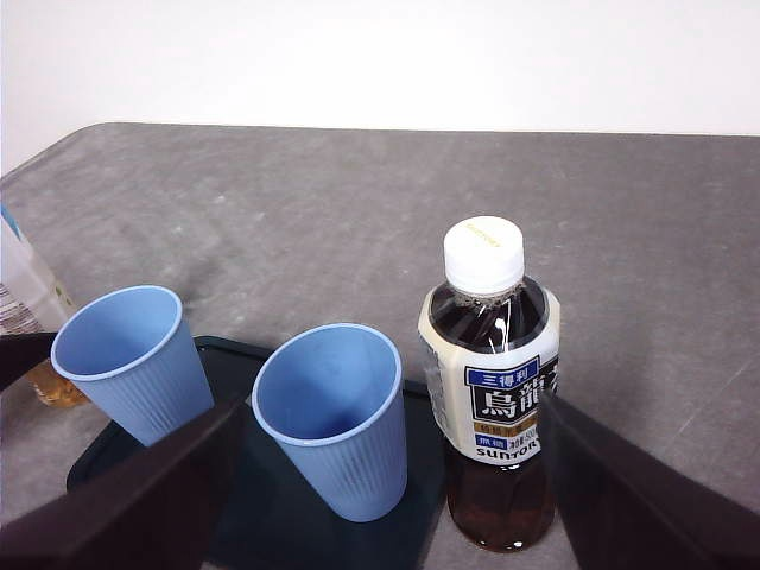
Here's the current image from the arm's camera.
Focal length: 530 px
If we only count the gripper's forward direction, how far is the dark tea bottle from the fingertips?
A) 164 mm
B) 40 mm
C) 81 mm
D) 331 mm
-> C)
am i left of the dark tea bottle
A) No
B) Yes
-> B)
